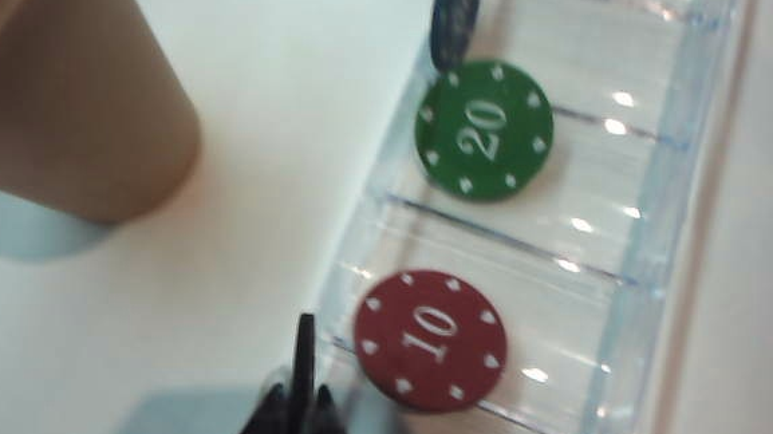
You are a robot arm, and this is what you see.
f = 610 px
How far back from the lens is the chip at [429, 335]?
15 cm.
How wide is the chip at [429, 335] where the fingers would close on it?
4 cm.
